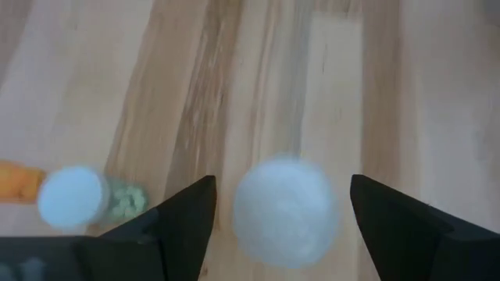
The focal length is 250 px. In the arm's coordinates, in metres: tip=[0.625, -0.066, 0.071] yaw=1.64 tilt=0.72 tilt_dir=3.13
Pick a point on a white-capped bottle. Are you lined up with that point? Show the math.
White-capped bottle: at (285, 211)
Spot straight below the gripper: (275, 184)
Offset right in the image: about 0.003 m
Offset up in the image: about -0.011 m
Image right, in the arm's axes = (cos(yaw), sin(yaw)) = (cos(1.64), sin(1.64)) = (-0.069, 0.998)
Image up, in the arm's axes = (-sin(yaw), cos(yaw)) = (-0.998, -0.069)
Move = offset right * image right + offset up * image up = 0.003 * (-0.069, 0.998) + (-0.011) * (-0.998, -0.069) = (0.011, 0.004) m
Goal = tip + move = (0.625, -0.066) + (0.011, 0.004) = (0.636, -0.062) m
Length of the move = sqrt(0.011^2 + 0.004^2) = 0.012 m
Lined up (within 0.02 m)? 0.012 < 0.02, so yes
